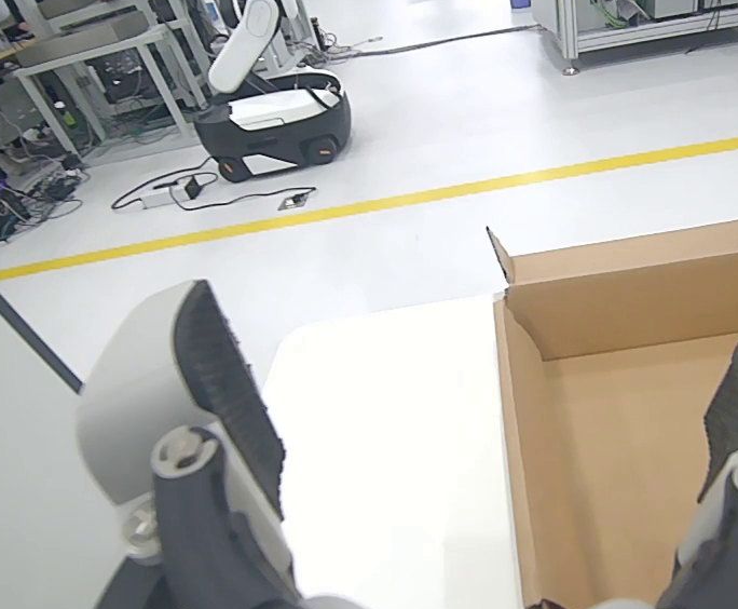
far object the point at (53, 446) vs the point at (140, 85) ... The point at (140, 85).
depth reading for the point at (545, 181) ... 1.92 m.
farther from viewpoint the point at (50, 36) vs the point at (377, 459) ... The point at (50, 36).
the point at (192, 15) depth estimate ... 3.50 m.
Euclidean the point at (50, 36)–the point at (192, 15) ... 0.95 m.
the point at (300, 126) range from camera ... 2.48 m.
